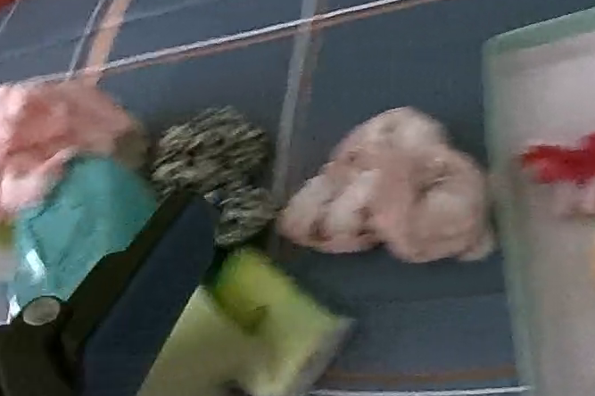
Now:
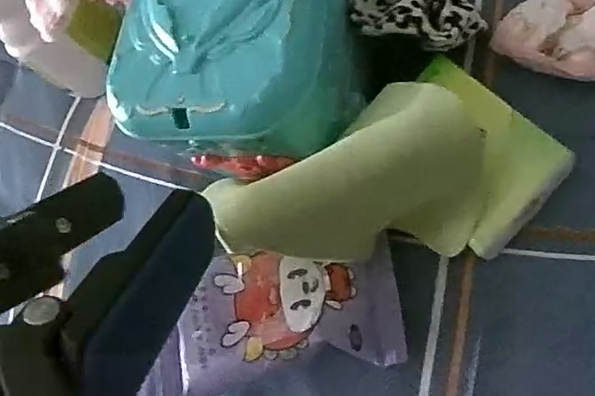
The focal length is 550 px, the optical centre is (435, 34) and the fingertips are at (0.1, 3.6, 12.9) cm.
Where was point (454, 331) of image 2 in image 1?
out of view
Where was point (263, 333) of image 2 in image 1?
out of view
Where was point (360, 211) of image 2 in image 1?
[174, 378]
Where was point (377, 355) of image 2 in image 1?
out of view
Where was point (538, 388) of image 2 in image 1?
out of view
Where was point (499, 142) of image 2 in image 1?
[279, 316]
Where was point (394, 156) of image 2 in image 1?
[180, 344]
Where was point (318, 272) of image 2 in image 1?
out of view
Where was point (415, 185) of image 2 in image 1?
[205, 359]
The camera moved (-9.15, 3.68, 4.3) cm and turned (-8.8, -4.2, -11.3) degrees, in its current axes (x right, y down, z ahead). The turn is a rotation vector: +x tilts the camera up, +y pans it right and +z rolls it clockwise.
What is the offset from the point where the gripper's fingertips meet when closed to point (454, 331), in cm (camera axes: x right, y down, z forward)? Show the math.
Same point in image 1: out of view, so can't triangulate
Depth by eye ≈ 17.5 cm
Right of the camera ≈ 0.7 cm
Down from the camera ≈ 10.5 cm
From the fingertips = (right, down, depth) − fingertips = (0.7, 10.5, 17.5) − (0.1, 3.6, 12.9) = (0.6, 6.9, 4.6) cm
Between the fingers? no
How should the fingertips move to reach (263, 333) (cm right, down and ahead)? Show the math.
Same point in image 1: out of view, so can't triangulate
Depth by eye ≈ 16.1 cm
Right of the camera ≈ -5.9 cm
Down from the camera ≈ 10.2 cm
From the fingertips = (right, down, depth) − fingertips = (-5.9, 10.2, 16.1) − (0.1, 3.6, 12.9) = (-6.0, 6.6, 3.2) cm
Between the fingers? no
